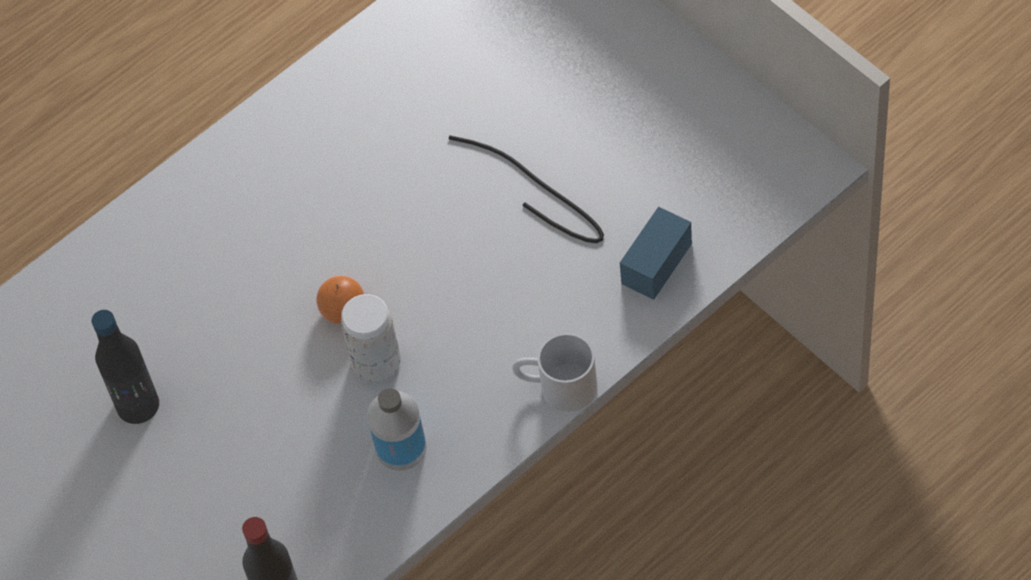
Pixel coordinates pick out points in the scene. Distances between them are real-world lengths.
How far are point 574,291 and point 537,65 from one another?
0.39m

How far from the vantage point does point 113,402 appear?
3633 mm

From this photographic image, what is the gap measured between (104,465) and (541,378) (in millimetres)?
604

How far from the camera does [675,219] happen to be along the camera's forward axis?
3.70 meters

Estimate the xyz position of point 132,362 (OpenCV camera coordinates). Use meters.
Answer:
(-0.505, 0.096, 3.542)

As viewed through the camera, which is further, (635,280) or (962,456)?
(962,456)

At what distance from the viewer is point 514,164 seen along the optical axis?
150.68 inches

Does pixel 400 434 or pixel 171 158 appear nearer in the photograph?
pixel 400 434

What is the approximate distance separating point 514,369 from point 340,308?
0.854ft

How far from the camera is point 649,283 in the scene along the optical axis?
12.021ft

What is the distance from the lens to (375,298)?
3.58m

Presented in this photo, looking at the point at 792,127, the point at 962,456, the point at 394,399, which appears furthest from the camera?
the point at 962,456

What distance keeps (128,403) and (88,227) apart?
340 mm

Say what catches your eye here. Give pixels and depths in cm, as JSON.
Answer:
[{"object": "bottle", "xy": [124, 371], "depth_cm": 354.1}]

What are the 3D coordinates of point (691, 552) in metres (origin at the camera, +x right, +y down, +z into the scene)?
(0.274, 0.410, 4.195)

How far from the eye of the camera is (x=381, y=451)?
3.56 metres

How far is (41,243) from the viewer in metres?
4.59

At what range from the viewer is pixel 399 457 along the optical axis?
140.12 inches
